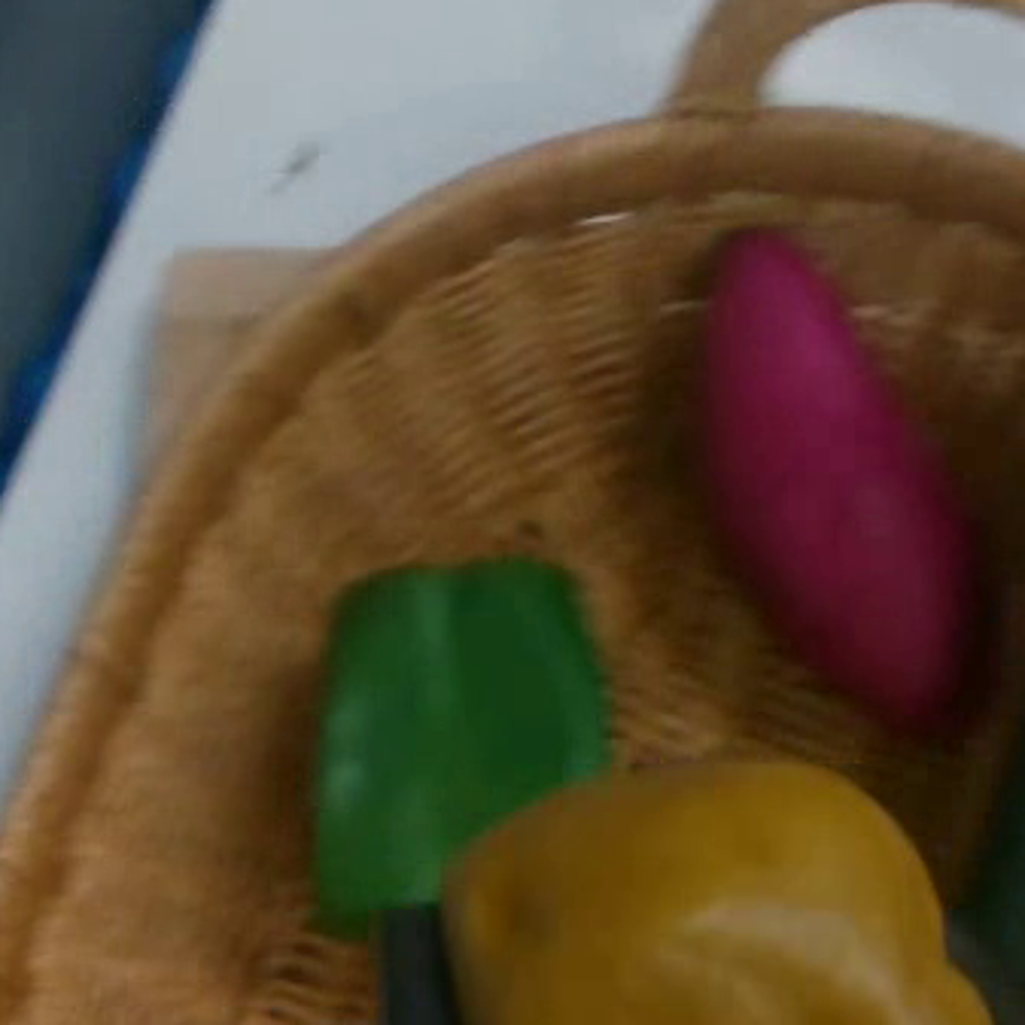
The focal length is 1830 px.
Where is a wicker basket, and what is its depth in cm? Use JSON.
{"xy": [153, 853], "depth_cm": 40.1}
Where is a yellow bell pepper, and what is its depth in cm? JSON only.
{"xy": [734, 1014], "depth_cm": 14.0}
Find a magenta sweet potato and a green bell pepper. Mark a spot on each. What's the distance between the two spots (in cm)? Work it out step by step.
Magenta sweet potato: at (831, 488), depth ~ 37.9 cm
Green bell pepper: at (448, 728), depth ~ 35.8 cm
Offset in the image plane ~ 9.3 cm
Depth offset = 37.9 - 35.8 = 2.1 cm
Total distance = sqrt(offset in the image plane**2 + depth offset**2) = sqrt(9.3**2 + 2.1**2) = 9.5 cm
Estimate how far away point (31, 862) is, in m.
0.372
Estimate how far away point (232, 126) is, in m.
0.487
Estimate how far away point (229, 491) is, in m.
0.394
